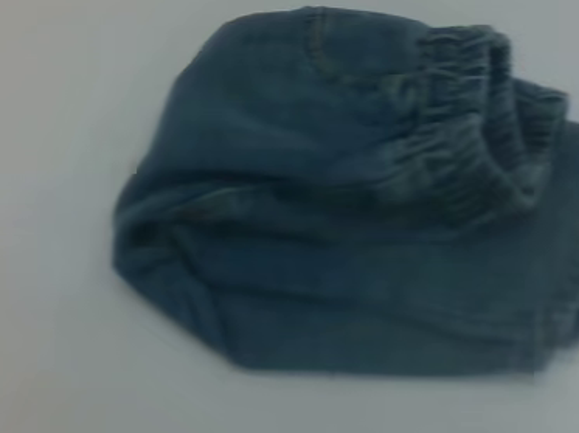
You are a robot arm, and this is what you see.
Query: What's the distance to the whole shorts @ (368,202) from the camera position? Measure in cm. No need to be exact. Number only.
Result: 53
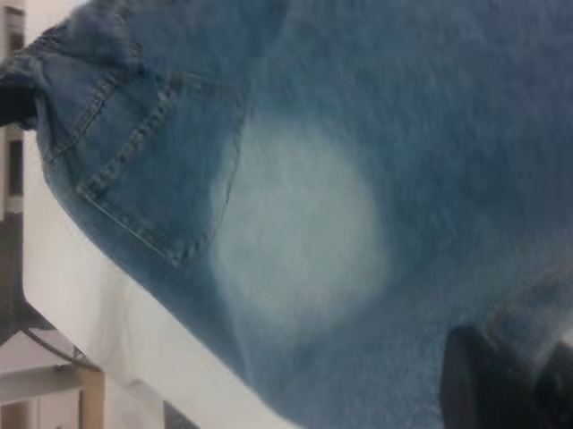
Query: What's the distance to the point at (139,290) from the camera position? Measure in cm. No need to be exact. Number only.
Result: 48
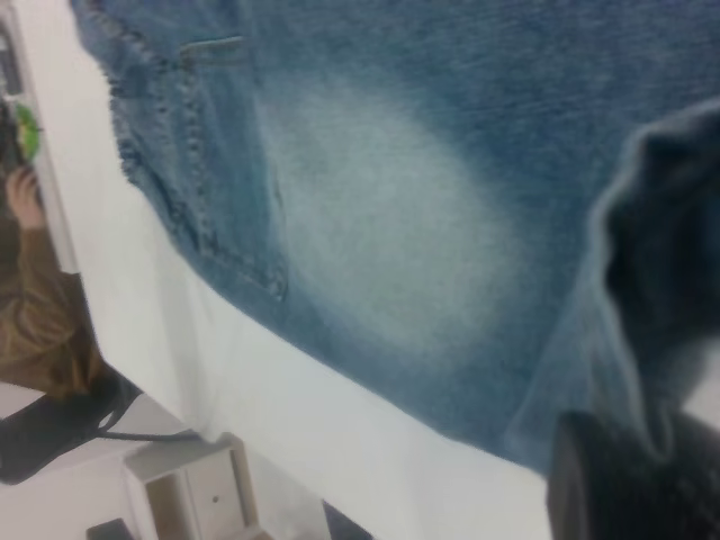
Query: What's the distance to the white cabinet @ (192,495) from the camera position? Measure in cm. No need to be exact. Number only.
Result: 317
